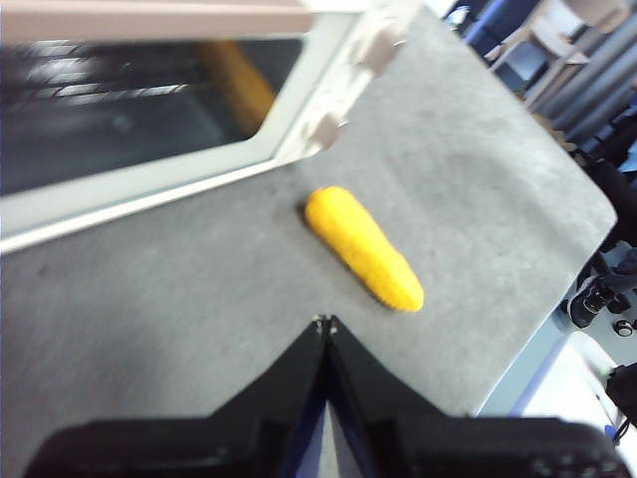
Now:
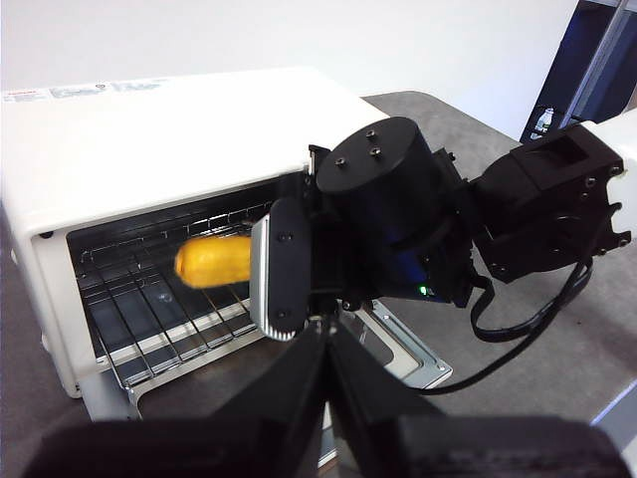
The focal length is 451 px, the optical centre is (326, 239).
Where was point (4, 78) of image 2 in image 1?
out of view
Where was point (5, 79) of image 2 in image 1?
out of view
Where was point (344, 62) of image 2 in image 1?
out of view
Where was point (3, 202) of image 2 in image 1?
out of view
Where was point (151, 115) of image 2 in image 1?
out of view
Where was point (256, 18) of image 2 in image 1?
out of view
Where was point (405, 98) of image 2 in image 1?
out of view
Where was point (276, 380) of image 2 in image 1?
on the gripper
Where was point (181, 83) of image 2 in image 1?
out of view
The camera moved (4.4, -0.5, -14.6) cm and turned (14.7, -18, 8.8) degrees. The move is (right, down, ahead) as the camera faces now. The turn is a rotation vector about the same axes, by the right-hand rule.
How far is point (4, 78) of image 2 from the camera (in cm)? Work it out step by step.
In image 1: out of view, so can't triangulate
Estimated depth ≈ 61.7 cm
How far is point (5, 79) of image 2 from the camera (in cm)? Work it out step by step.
In image 1: out of view, so can't triangulate
Estimated depth ≈ 61.8 cm
